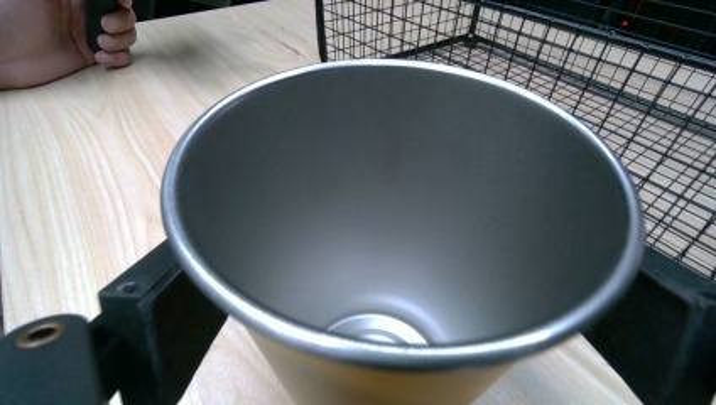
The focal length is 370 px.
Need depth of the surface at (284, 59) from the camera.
38.0 centimeters
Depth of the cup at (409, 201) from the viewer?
11.3 centimeters
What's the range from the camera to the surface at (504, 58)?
39.3 centimeters
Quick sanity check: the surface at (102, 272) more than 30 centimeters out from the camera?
no
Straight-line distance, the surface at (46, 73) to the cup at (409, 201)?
37.5 centimeters
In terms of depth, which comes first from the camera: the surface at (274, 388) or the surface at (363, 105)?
the surface at (363, 105)
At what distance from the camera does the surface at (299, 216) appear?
10.4 centimeters
